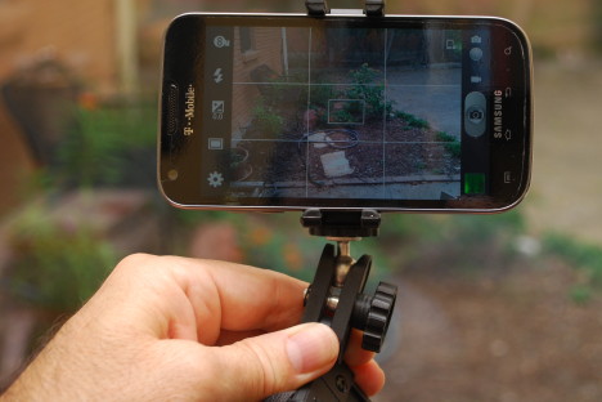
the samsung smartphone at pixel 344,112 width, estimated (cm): 6.8
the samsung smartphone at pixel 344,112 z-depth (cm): 36.9
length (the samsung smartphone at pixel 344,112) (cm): 12.9
